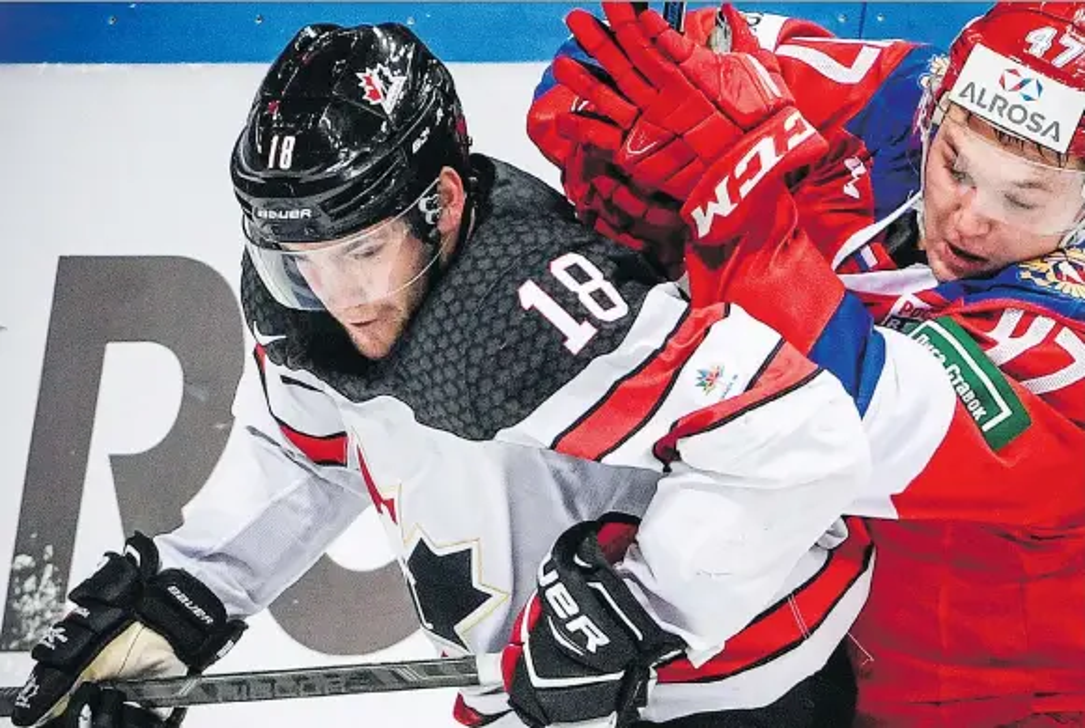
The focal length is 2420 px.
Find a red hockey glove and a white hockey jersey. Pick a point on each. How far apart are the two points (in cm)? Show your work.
Red hockey glove: pixel (746, 202), depth ≈ 235.9 cm
White hockey jersey: pixel (555, 454), depth ≈ 243.3 cm
Offset in the image plane ≈ 31.1 cm
Depth offset = 243.3 − 235.9 = 7.4 cm
Straight-line distance = √(offset in the image plane² + depth offset²) = √(31.1² + 7.4²) = 32.0 cm
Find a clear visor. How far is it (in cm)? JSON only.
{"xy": [348, 262], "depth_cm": 235.3}
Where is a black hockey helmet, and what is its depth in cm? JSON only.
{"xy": [346, 142], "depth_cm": 228.1}
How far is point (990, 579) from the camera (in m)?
2.628
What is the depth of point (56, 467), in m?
3.509
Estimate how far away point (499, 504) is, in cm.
246.4
